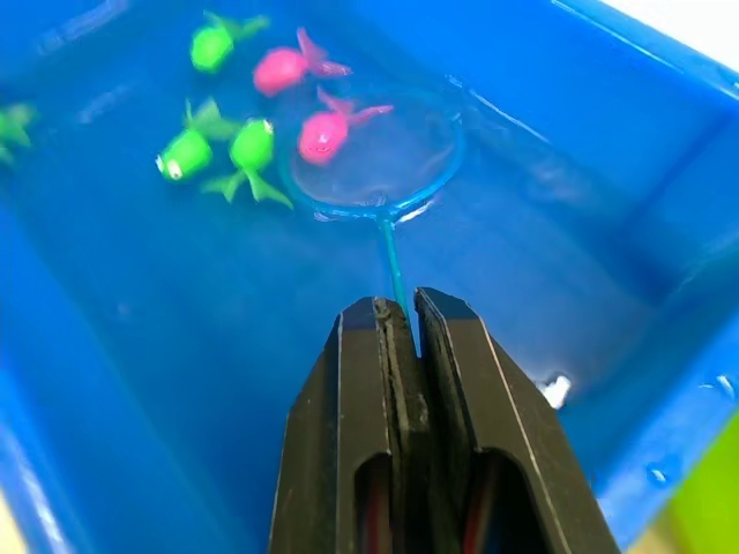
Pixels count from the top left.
The range from the camera to the spot at pixel (661, 80) is five inches.
The spot at pixel (515, 367) and the spot at pixel (218, 222) differ in depth, and the closer of them is the spot at pixel (515, 367).
Of the spot at pixel (498, 189) and the spot at pixel (29, 133), the lower depth value goes to the spot at pixel (498, 189).
The distance separating the spot at pixel (218, 222) and the spot at pixel (29, 133) is roughly five inches.
